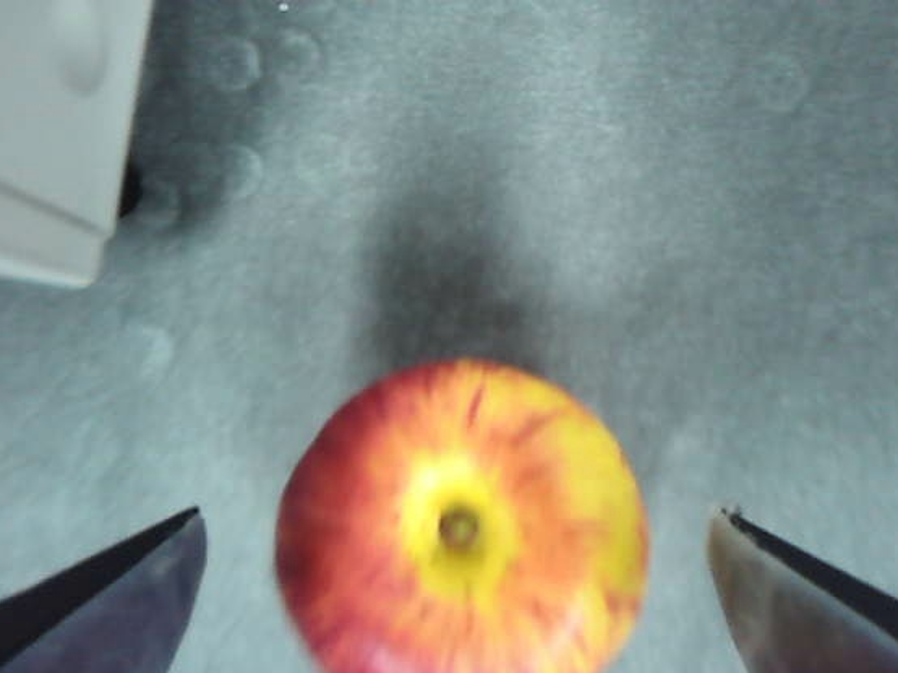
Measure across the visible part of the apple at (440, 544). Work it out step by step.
Physical size ≈ 6.9 cm
Edges: (275, 549), (646, 538)
Size in pixels = √((646 − 275)² + (549 − 538)²) = 371 px
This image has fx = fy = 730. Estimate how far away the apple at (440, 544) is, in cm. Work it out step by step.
Depth = focal length × physical size ÷ size in pixels = 730 × 6.9 ÷ 371 = 13.6 cm
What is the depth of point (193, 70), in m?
0.209
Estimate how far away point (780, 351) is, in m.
0.201
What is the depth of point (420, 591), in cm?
12.5
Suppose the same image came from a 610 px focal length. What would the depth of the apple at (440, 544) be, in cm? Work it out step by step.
Depth = focal length × physical size ÷ size in pixels = 610 × 6.9 ÷ 371 = 11.3 cm
